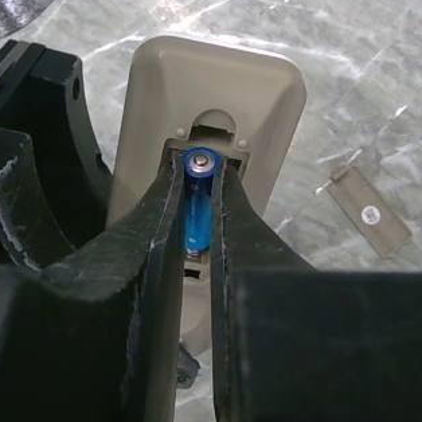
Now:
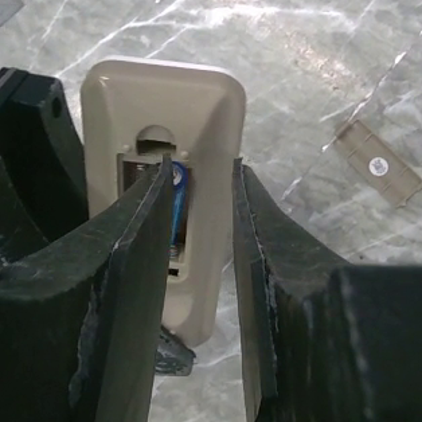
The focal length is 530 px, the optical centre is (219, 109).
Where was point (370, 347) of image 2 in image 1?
on the gripper
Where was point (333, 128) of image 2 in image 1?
[329, 171]
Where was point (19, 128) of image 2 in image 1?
moved
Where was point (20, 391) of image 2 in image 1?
on the gripper
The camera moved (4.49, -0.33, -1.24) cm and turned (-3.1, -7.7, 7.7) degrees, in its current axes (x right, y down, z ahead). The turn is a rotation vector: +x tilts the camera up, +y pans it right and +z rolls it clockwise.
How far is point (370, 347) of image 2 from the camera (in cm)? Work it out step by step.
In image 1: it moves with the camera, so can't triangulate
Estimated depth ≈ 3.1 cm
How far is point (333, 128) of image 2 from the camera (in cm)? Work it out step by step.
In image 1: (329, 171)
Lens distortion: small
With the camera's turn undone = (329, 171) rotated by (3.1, 7.7, -7.7) degrees = (411, 123)
Parallax in x = 411 - 333 = 78 px
Pixels from centre = 411 - 219 = 192 px
Depth = (focal length × move right - pixels from centre × move ahead) / parallax = (530 × 4.49 - 192 × (-1.24)) / 78 = (2379.7 - (-238.08)) / 78 = 2617.78 / 78 = 33.6 cm
